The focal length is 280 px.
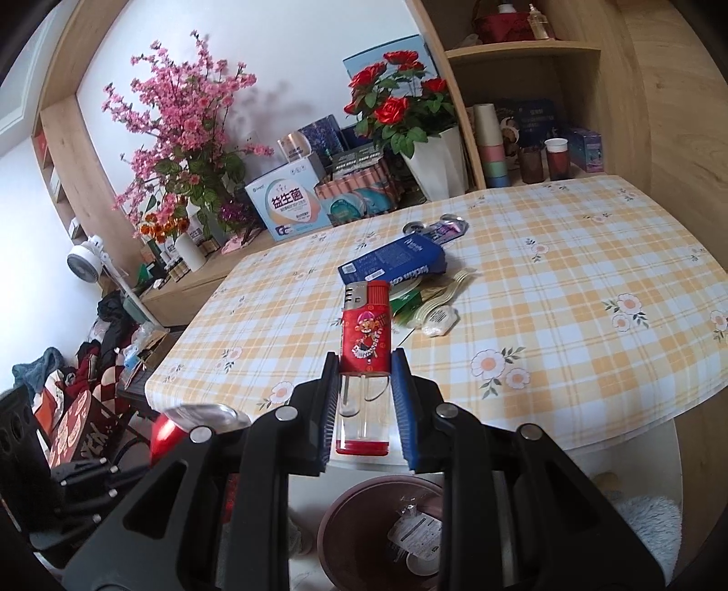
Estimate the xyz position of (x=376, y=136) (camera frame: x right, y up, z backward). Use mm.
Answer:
(31, 397, -640)

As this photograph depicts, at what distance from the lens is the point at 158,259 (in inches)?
58.46

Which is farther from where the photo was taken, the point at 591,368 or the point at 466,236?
the point at 466,236

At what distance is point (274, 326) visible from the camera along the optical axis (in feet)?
1.626

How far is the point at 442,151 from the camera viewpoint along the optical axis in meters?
0.598

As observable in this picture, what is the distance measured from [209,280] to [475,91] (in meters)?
1.251

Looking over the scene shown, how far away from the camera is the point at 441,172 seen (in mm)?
639

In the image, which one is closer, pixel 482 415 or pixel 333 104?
pixel 482 415

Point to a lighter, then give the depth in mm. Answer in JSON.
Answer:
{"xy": [366, 346], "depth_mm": 125}

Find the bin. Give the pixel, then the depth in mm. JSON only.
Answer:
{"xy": [346, 523], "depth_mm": 404}

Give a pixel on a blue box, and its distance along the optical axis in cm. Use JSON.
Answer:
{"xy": [394, 262], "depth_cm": 41.5}

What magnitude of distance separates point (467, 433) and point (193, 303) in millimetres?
1448

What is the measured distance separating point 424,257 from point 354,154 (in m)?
0.589

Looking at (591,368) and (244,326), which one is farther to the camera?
(244,326)

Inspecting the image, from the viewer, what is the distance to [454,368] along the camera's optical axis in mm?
294

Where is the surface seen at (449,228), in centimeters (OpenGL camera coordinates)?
(16.2, 12.1, -51.4)

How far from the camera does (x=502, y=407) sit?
0.770ft

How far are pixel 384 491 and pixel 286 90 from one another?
1.279m

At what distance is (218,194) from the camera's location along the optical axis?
106.5 cm

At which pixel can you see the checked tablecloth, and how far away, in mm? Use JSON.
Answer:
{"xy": [569, 282], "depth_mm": 309}

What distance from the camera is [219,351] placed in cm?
50.3
